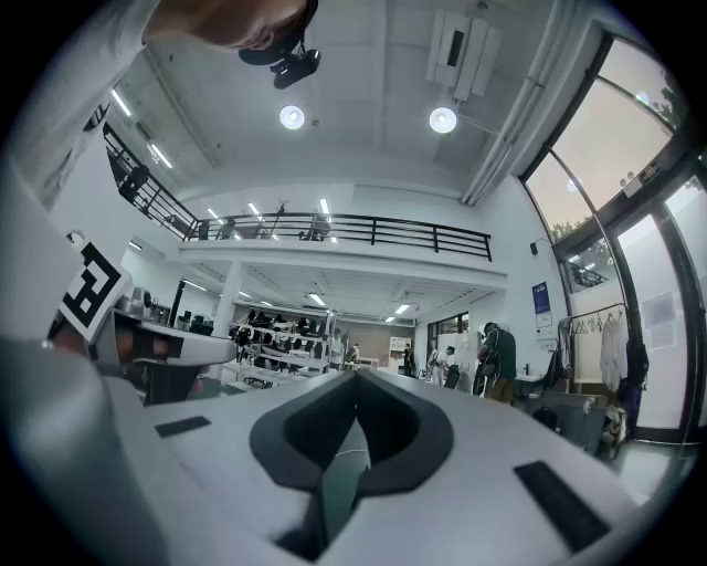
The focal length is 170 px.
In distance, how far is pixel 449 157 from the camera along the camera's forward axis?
10.765ft

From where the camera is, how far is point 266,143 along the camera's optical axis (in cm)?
334.6

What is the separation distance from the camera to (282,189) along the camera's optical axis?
14.543 ft

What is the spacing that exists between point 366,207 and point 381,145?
1719 mm

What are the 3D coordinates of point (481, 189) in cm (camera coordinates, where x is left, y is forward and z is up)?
(-289.3, 303.1, 229.1)

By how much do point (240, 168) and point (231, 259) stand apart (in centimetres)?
317.5

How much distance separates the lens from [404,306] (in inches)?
175.31

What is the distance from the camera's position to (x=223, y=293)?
107.72 inches

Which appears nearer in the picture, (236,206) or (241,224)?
(241,224)

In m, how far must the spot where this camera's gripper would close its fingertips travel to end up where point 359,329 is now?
7.740

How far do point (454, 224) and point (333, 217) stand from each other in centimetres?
274.7

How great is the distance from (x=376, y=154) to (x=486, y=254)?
3.664m

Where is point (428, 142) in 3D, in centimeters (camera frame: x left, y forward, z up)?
(-170.1, 306.6, 349.1)

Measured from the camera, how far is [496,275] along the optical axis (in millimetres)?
2707

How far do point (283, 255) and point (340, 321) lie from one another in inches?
207.89

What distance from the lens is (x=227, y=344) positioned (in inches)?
5.85

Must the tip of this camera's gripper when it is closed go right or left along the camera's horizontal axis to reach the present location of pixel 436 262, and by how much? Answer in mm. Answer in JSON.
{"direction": "right", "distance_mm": 1411}

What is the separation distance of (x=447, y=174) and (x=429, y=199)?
1.070 metres

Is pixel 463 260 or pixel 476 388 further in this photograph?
pixel 463 260

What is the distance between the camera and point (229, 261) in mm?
3032

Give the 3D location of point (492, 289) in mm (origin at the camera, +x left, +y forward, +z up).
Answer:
(-2629, 2732, -26)

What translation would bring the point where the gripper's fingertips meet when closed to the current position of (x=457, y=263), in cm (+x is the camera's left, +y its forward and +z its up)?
(-182.4, 262.1, 48.7)

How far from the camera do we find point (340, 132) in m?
3.157

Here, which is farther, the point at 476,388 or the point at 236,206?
the point at 236,206

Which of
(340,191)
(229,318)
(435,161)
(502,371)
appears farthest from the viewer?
(340,191)

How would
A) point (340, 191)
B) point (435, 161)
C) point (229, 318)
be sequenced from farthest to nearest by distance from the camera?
1. point (340, 191)
2. point (435, 161)
3. point (229, 318)

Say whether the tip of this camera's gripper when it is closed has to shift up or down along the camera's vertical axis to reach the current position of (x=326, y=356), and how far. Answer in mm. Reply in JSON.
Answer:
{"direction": "down", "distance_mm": 1138}
